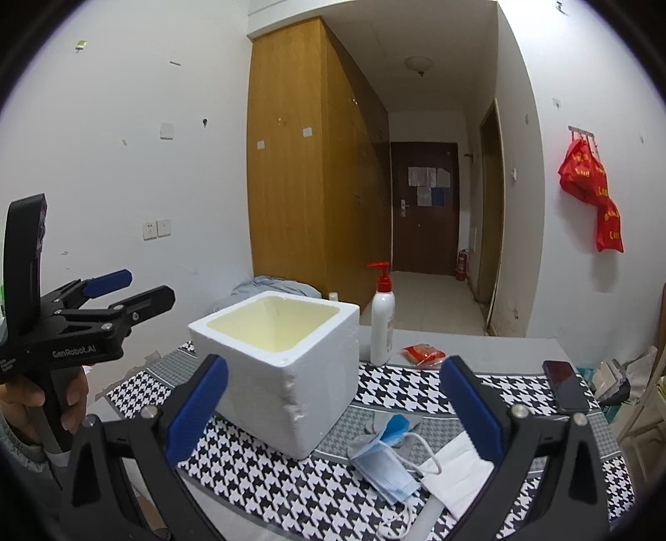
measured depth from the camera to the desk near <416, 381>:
1.4 ft
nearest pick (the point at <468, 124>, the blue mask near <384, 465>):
the blue mask near <384, 465>
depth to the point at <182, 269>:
4.0 ft
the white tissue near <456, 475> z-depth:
0.7 ft
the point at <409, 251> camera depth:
12.6 ft
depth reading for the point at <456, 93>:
7.5 ft
